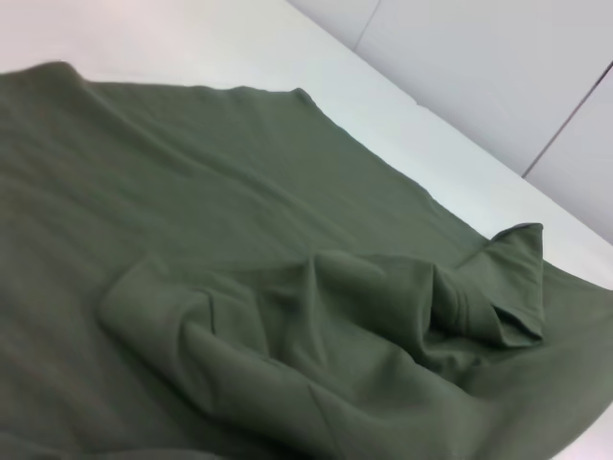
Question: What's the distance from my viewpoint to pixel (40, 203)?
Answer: 32 cm

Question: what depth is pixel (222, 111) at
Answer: 54 cm

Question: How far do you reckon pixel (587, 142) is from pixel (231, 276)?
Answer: 72 cm

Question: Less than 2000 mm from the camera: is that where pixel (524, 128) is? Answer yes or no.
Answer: yes

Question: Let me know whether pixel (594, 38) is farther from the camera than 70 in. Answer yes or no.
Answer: no

